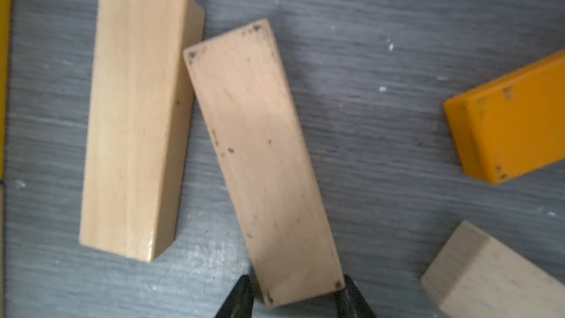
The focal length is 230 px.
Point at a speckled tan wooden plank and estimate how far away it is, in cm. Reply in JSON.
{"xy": [267, 160], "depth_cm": 7.7}
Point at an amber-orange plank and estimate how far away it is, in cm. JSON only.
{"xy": [550, 105], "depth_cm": 6.8}
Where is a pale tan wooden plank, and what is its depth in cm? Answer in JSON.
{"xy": [134, 118], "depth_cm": 7.7}
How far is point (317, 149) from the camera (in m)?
0.089
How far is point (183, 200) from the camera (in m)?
0.095
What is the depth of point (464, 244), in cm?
8.2
